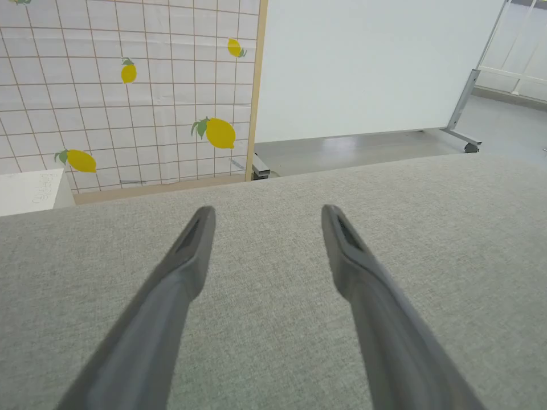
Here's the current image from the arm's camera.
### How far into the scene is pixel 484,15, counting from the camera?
The depth of pixel 484,15 is 110.3 cm.

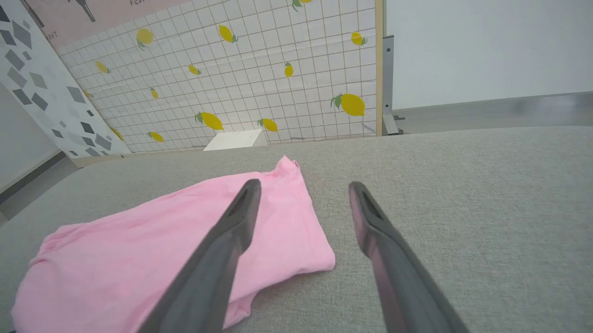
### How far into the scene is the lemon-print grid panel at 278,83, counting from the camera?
The depth of the lemon-print grid panel at 278,83 is 81.3 cm.

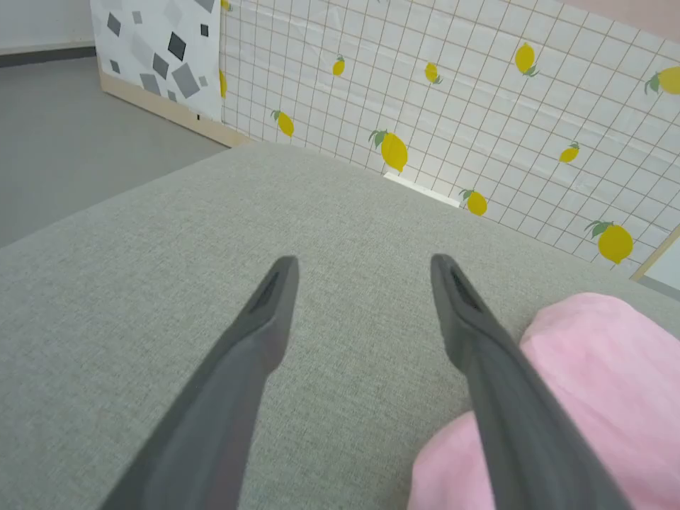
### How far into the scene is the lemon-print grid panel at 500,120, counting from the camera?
The depth of the lemon-print grid panel at 500,120 is 76.7 cm.

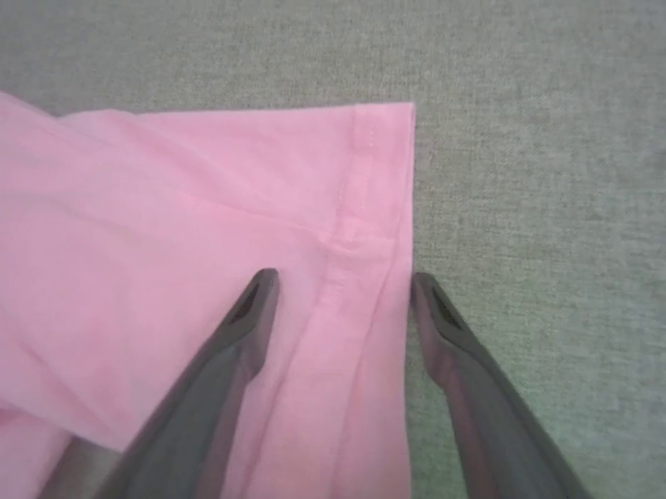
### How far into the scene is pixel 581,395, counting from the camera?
The depth of pixel 581,395 is 9.0 cm.

